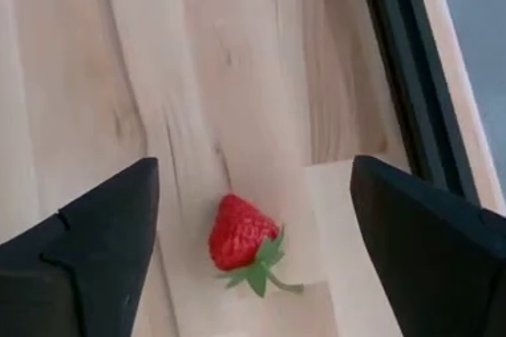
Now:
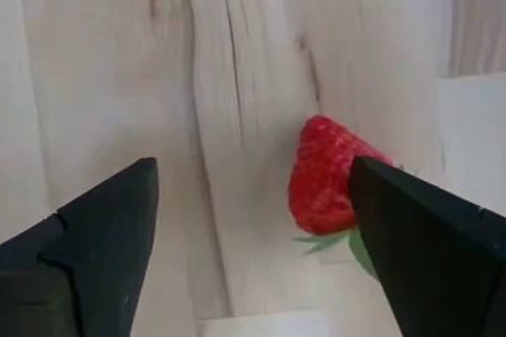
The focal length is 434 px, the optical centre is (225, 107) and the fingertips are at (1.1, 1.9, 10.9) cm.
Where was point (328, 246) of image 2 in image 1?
[240, 280]
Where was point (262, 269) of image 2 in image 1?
[198, 304]
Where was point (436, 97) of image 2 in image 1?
[304, 180]
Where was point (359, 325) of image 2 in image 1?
out of view
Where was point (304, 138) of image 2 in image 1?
[220, 209]
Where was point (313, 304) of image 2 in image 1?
[236, 327]
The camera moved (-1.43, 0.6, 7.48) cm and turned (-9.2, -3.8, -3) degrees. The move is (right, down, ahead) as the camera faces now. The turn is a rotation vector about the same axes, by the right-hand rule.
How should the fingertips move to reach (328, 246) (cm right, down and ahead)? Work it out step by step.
In image 1: (240, 280)
Lens distortion: small
With the camera's turn undone = (240, 280) rotated by (9.2, 3.8, 3) degrees = (261, 205)
Parallax in x = 261 - 328 = -67 px
Pixels from centre = 261 - 225 = 36 px
Depth = (focal length * move right - pixels from centre * move ahead) / parallax = (434 * (-1.43) - 36 * 7.48) / (-67) = (-620.62 - 269.28) / (-67) = -889.9 / (-67) = 13.3 cm
Right of the camera = (x - centre x) * depth / focal length = (328 - 225) * 13.3 / 434 = 3.2 cm
Down from the camera = (y - centre y) * depth / focal length = (246 - 107) * 13.3 / 434 = 4.3 cm
From the fingertips = (right, down, depth) - fingertips = (3.2, 4.3, 13.3) - (1.1, 1.9, 10.9) = (2.1, 2.4, 2.4) cm
Between the fingers? no
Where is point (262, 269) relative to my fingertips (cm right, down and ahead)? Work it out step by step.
In image 1: (198, 304)
Lens distortion: small
With the camera's turn undone = (198, 304) rotated by (9.2, 3.8, 3) degrees = (220, 224)
Parallax in y = 224 - 269 = -45 px
Pixels from centre = 224 - 107 = 117 px
Depth = (focal length * move down - pixels from centre * move ahead) / parallax = (434 * 0.6 - 117 * 7.48) / (-45) = (260.4 - 875.16) / (-45) = -614.76 / (-45) = 13.7 cm
Right of the camera = (x - centre x) * depth / focal length = (262 - 225) * 13.7 / 434 = 1.2 cm
Down from the camera = (y - centre y) * depth / focal length = (269 - 107) * 13.7 / 434 = 5.1 cm
From the fingertips = (right, down, depth) - fingertips = (1.2, 5.1, 13.7) - (1.1, 1.9, 10.9) = (0.1, 3.2, 2.8) cm
Between the fingers? no
